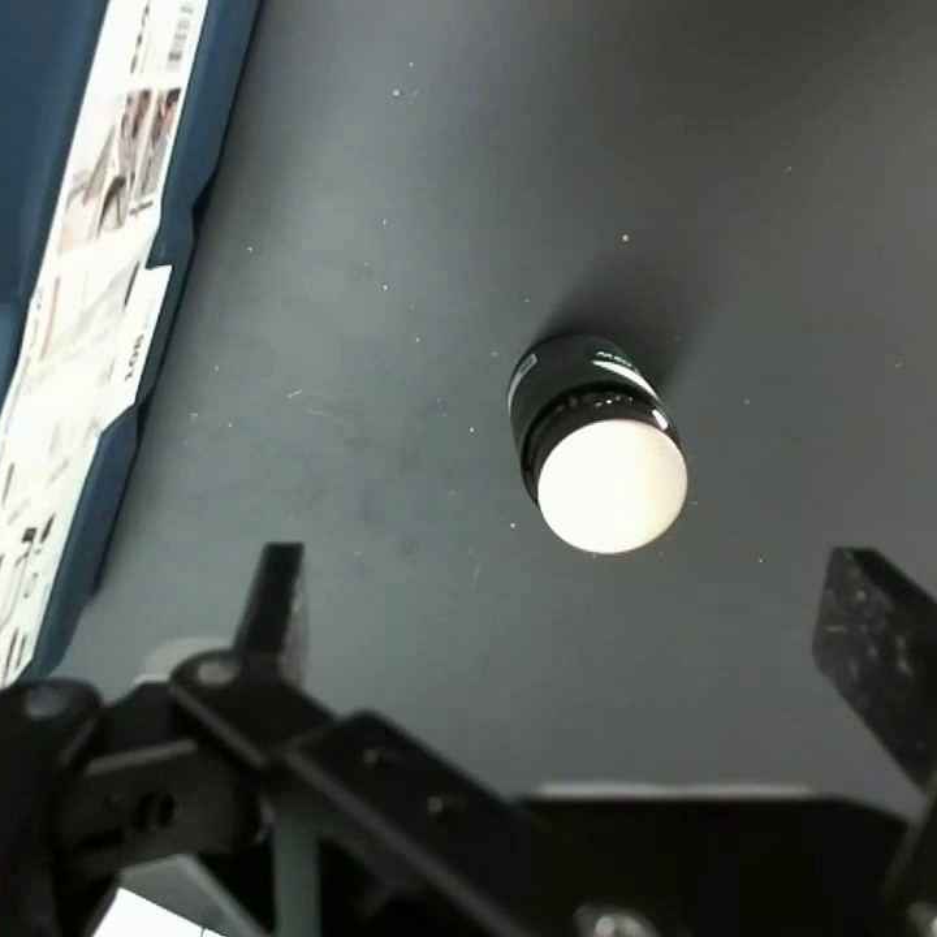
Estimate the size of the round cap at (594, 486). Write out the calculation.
True span ≈ 5.5 cm
Opposite edges: (536, 486), (686, 486)
Span in pixels = 686 - 536 = 150 px
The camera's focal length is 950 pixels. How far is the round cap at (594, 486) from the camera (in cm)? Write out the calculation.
Distance from the camera = focal length * true span / span in pixels = 950 * 5.5 / 150 = 34.8 cm
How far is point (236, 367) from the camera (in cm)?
47.1
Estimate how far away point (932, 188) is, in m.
0.423
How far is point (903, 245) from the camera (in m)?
0.432
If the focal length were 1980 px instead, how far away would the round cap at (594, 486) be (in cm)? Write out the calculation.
Distance from the camera = focal length * true span / span in pixels = 1980 * 5.5 / 150 = 72.6 cm
